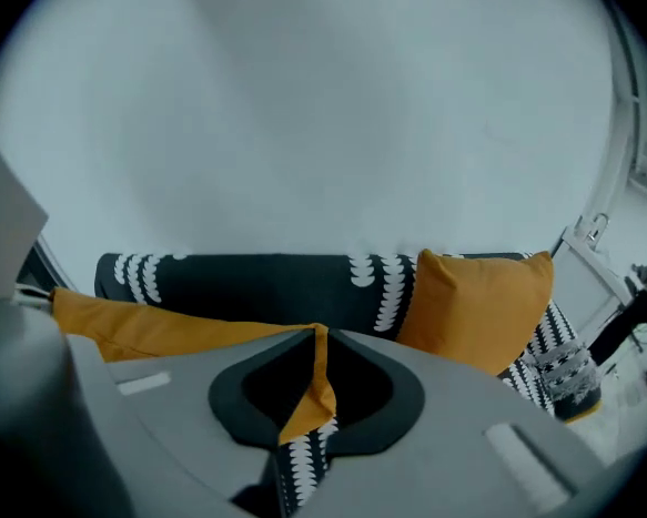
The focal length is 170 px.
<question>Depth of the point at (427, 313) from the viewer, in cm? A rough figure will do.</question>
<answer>roughly 22 cm</answer>
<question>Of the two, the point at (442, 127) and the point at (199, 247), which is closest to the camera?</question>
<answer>the point at (442, 127)</answer>
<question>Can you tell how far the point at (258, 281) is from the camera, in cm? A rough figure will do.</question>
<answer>roughly 30 cm</answer>
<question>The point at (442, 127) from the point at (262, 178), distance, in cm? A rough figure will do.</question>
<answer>roughly 32 cm</answer>
